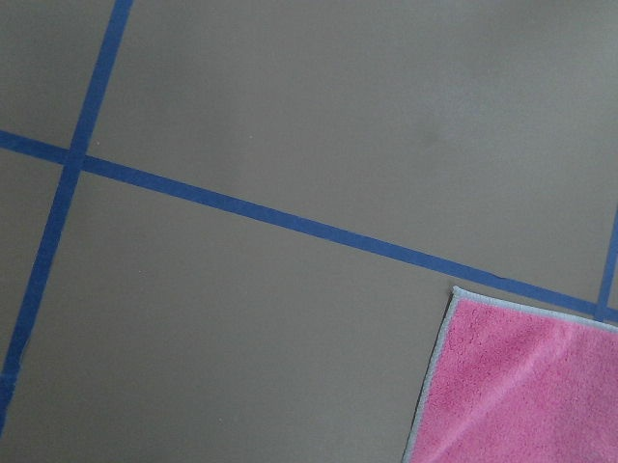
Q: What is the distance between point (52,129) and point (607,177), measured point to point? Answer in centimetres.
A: 41 cm
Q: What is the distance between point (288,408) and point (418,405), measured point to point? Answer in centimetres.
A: 10 cm
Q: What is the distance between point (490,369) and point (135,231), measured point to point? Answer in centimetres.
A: 27 cm
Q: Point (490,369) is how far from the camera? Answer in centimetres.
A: 34 cm
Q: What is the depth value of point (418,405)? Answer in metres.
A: 0.32 m
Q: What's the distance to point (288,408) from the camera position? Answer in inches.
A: 12 in
